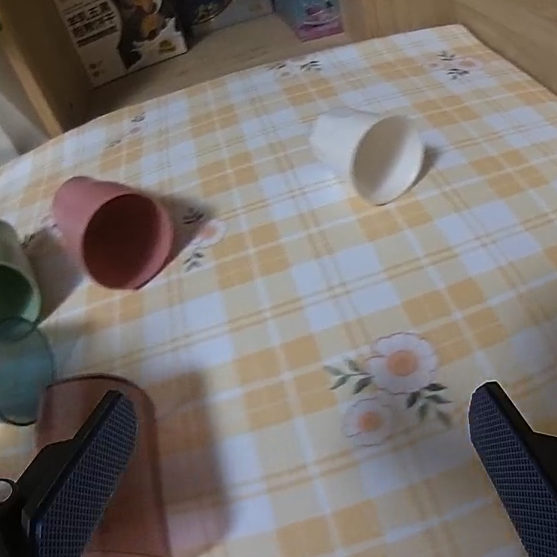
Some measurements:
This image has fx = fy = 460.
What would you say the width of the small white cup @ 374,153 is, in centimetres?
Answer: 8.2 cm
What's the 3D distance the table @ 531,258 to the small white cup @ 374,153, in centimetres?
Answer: 13.0 cm
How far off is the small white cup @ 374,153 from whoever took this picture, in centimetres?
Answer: 31.7 cm
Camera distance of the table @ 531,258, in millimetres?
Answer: 273 mm
